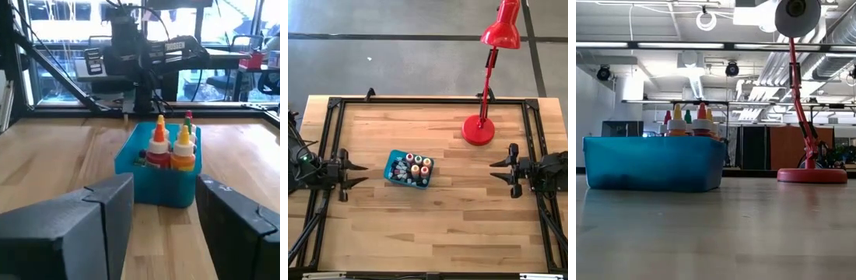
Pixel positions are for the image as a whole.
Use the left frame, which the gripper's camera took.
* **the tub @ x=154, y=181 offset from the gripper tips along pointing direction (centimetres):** 21.5
